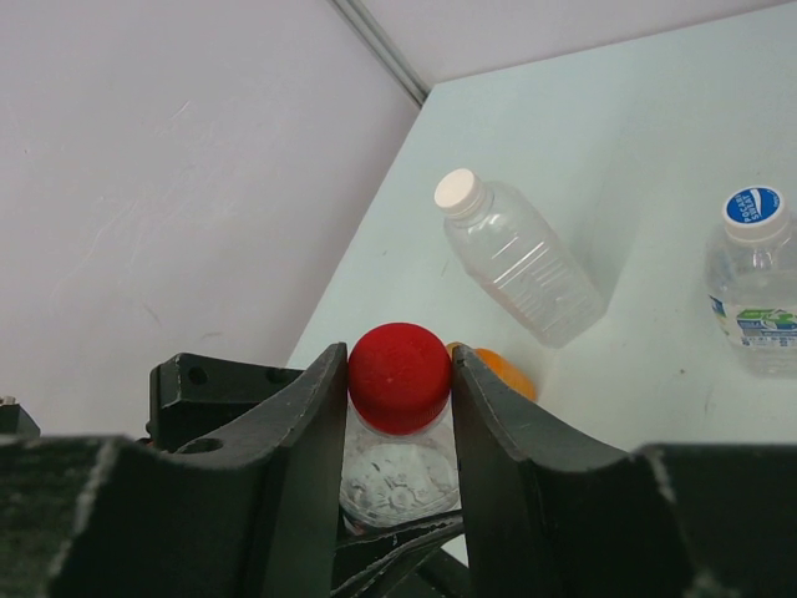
If a slot were just wide enough for the white cap seen at column 461, row 192 to pass through, could the large bottle seen at column 507, row 248 pass through it too? no
Holding which one near the lens would still let the robot see more of the scene, the large bottle seen at column 507, row 248 or the white cap seen at column 461, row 192? the white cap
